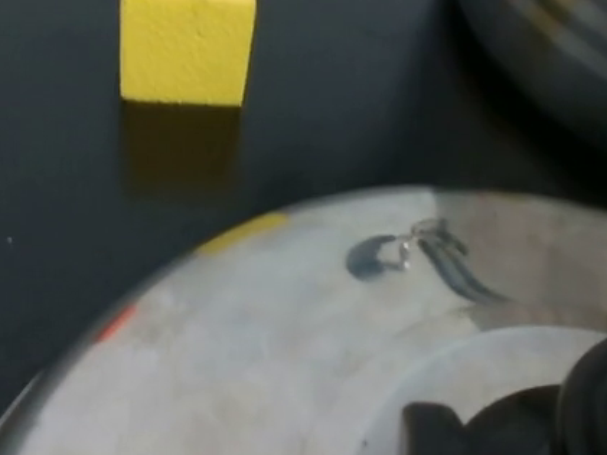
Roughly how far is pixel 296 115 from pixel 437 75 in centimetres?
5.9

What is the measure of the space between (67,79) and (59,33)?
2.5 cm

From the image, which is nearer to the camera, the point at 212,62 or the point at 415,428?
the point at 415,428

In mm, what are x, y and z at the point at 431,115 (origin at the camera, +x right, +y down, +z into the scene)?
(43, -37, 291)

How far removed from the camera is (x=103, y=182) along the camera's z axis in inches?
9.75

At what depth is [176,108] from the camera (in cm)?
27.5

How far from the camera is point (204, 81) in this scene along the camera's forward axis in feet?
0.886

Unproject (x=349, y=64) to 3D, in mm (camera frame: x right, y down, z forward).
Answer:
(16, -57, 305)

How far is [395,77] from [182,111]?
7.8 cm

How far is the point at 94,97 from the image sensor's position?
27.3 cm

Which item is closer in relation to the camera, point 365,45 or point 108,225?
point 108,225

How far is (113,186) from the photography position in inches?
9.74

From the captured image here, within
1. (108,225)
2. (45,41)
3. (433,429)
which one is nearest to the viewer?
(433,429)

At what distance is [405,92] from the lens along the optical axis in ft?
0.979

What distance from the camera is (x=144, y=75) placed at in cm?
26.7

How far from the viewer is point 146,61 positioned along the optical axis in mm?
263

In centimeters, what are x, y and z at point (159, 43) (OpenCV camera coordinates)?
(-4.3, -5.4, 26.0)

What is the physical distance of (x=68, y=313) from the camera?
0.214m

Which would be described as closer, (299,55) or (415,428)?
(415,428)

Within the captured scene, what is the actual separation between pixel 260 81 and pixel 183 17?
0.043m

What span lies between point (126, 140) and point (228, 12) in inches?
1.91

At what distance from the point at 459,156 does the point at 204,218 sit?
0.287ft

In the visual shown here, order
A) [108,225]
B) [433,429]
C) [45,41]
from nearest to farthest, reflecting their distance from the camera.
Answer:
[433,429], [108,225], [45,41]
